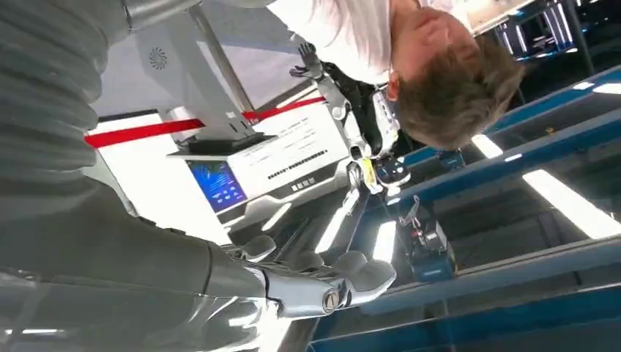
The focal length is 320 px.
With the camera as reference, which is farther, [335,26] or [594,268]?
[594,268]

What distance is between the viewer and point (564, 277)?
2.004 m

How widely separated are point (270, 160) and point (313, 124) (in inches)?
48.13

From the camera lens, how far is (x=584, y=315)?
182.1 centimetres

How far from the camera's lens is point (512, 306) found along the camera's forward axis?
1.961 meters

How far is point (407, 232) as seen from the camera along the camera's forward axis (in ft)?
7.297

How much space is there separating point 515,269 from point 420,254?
60.5 centimetres

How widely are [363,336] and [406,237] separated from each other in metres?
0.788

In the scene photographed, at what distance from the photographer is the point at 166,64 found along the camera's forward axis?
1352 mm

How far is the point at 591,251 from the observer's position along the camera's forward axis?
190.8 centimetres

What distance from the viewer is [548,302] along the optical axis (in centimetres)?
186.9

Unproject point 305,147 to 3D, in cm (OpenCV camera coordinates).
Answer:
(-11.5, -65.9, 684.0)

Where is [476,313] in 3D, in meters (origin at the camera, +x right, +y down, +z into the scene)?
(1.082, 0.884, 2.057)

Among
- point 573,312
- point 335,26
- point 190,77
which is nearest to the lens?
point 335,26

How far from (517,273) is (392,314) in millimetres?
927

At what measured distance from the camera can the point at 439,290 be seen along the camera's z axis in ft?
7.414

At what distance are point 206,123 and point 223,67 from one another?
2.093 ft

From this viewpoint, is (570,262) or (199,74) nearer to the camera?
(199,74)

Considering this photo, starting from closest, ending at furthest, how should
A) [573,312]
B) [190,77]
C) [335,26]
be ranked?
[335,26] < [190,77] < [573,312]

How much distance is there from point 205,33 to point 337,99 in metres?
0.864

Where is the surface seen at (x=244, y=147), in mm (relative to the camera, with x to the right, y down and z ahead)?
(-275, -131, 1322)

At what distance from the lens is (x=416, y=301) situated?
7.682 feet

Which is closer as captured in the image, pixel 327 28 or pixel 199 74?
pixel 327 28
